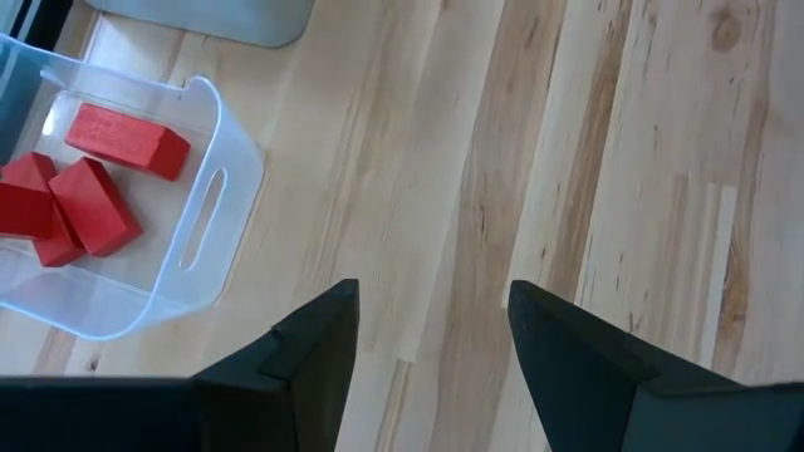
Toward the red block at pixel (96, 209), the red bar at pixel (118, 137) must move in the image in this vertical direction: down.
Horizontal side of the fingertips where the red bar appears: left
From the red block at pixel (96, 209), the jaws are off to the right as seen in the photo.
